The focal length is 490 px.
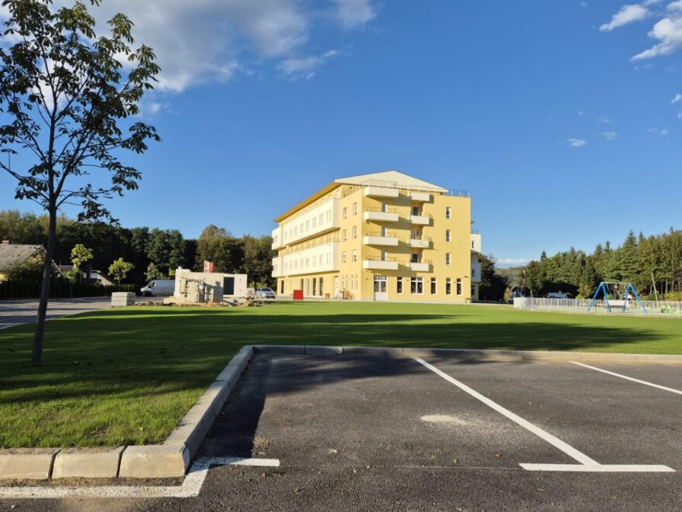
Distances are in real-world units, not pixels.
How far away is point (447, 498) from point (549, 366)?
6.79 metres

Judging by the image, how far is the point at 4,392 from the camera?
5341 mm

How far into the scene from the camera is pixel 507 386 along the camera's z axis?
24.1 ft

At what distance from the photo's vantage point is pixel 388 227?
199 ft

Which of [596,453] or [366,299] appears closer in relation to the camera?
[596,453]

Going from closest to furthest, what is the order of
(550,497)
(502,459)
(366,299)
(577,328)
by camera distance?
(550,497) → (502,459) → (577,328) → (366,299)

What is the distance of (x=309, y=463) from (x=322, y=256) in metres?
63.2

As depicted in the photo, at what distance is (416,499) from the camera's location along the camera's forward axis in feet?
11.0

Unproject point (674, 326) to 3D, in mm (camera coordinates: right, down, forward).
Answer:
(14349, 3037, 21566)

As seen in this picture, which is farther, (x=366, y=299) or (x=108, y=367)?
(x=366, y=299)

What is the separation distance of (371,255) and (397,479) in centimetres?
5554

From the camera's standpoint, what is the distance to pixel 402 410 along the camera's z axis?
5.72 metres

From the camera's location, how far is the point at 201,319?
18.7 meters

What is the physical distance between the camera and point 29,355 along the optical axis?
7.85 meters

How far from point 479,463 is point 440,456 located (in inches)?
12.6

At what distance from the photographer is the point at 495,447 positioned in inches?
178

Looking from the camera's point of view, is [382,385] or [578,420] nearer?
[578,420]

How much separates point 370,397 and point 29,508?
13.2ft

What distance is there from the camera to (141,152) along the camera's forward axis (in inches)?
315

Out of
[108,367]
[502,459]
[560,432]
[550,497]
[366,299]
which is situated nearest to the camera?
[550,497]

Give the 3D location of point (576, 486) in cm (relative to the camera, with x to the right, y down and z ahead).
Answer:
(174, 170, 368)

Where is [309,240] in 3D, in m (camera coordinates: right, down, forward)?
(-4.97, -2.40, 76.72)

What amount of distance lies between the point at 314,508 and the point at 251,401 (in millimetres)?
2931
